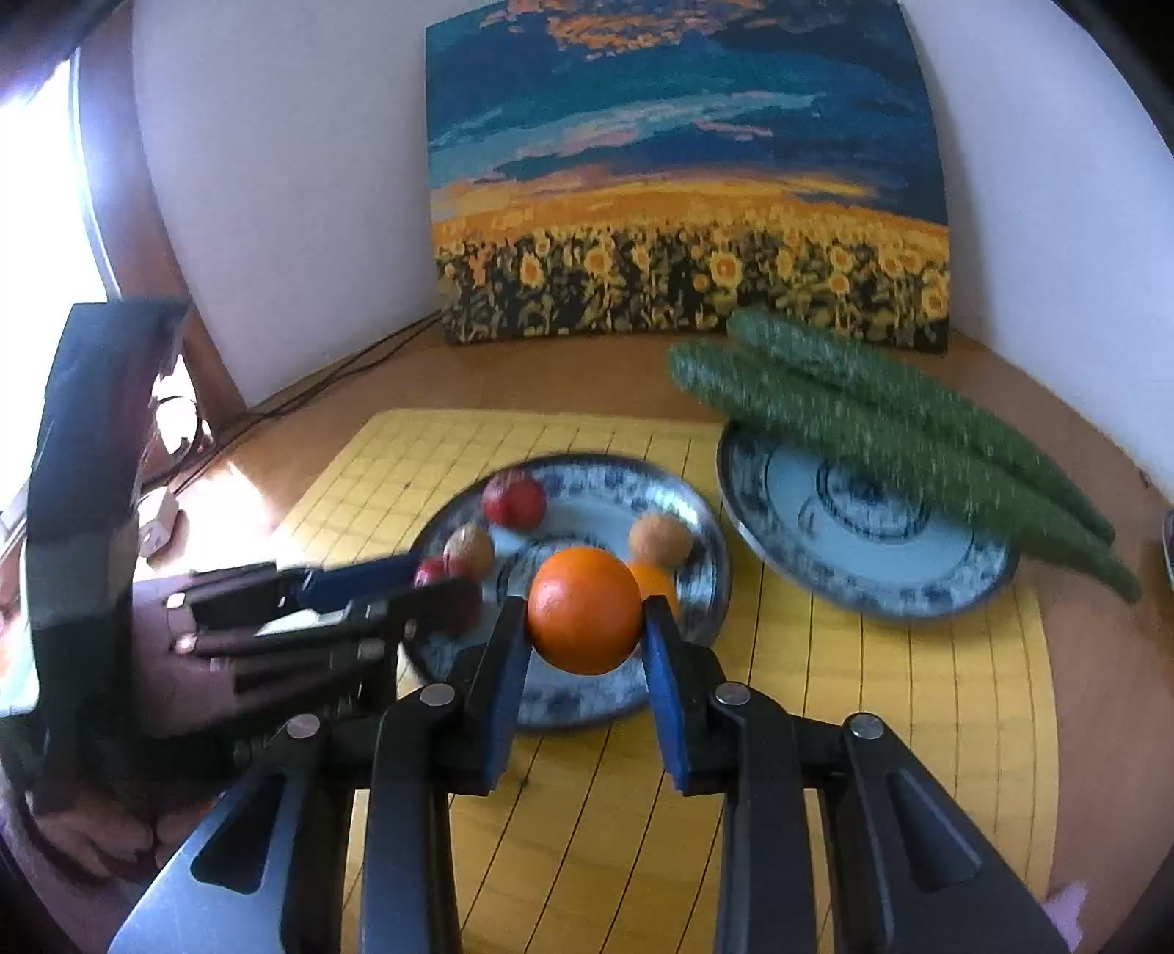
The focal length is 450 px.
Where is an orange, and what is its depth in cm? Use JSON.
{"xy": [585, 610], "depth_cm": 10.4}
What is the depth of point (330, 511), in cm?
26.7
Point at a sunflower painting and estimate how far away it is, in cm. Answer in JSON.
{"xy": [633, 164], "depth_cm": 30.9}
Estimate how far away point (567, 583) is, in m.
0.108
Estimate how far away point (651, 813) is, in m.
0.125
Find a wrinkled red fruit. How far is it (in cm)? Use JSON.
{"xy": [511, 501], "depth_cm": 20.5}
